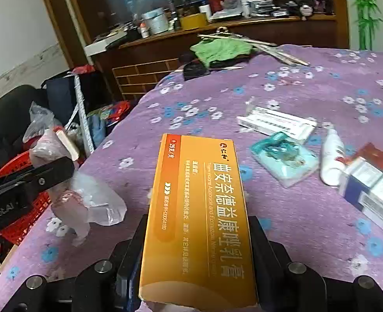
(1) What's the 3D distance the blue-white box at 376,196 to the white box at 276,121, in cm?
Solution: About 19.3 centimetres
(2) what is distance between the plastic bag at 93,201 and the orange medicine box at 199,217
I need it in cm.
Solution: About 10.8 centimetres
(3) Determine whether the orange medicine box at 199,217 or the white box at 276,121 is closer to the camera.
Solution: The orange medicine box
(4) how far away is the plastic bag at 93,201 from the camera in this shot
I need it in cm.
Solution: About 17.3 centimetres
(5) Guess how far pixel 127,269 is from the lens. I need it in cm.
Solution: About 7.6 centimetres
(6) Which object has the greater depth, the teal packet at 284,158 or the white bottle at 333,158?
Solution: The teal packet
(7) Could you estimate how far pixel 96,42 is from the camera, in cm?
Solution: About 106.8 centimetres
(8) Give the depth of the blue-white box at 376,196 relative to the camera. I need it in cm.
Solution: About 17.0 centimetres
